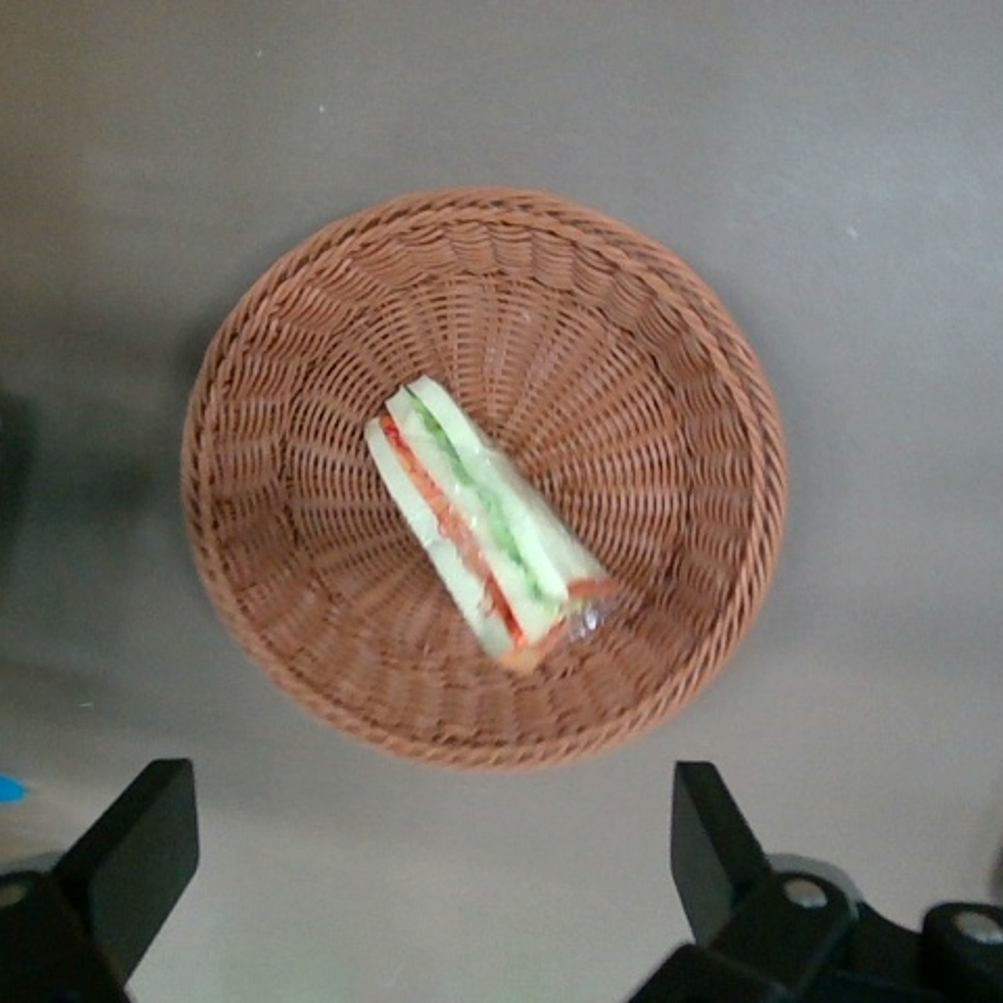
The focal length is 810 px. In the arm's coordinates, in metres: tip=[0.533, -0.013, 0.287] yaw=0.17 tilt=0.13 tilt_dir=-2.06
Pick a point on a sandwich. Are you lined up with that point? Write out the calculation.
Sandwich: pixel (485, 525)
Where the gripper would land: (506, 509)
Error right in the picture ≈ -0.009 m
Error up in the picture ≈ -0.007 m
Picture right, in the arm's axes = (cos(yaw), sin(yaw)) = (cos(0.17), sin(0.17)) = (0.986, 0.169)
Picture up, in the arm's axes = (-sin(yaw), cos(yaw)) = (-0.169, 0.986)
Move = error right × picture right + error up × picture up = -0.009 × (0.986, 0.169) + (-0.007) × (-0.169, 0.986) = (-0.008, -0.008) m
Target = tip + move = (0.533, -0.013) + (-0.008, -0.008) = (0.525, -0.021) m
Length of the move = √((-0.008)² + (-0.008)²) = 0.011 m
Lined up (within 0.02 m)? 0.011 < 0.02, so yes
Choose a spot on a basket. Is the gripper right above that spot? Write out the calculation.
Basket: pixel (268, 377)
Where the gripper would land: (506, 509)
Error right in the picture ≈ -0.122 m
Error up in the picture ≈ 0.053 m
Picture right, in the arm's axes = (cos(yaw), sin(yaw)) = (cos(0.17), sin(0.17)) = (0.986, 0.169)
Picture up, in the arm's axes = (-sin(yaw), cos(yaw)) = (-0.169, 0.986)
Move = error right × picture right + error up × picture up = -0.122 × (0.986, 0.169) + 0.053 × (-0.169, 0.986) = (-0.129, 0.032) m
Target = tip + move = (0.533, -0.013) + (-0.129, 0.032) = (0.404, 0.019) m
Length of the move = √((-0.129)² + 0.032²) = 0.133 m
Lined up (within 0.02 m)? 0.133 ≥ 0.02, so no
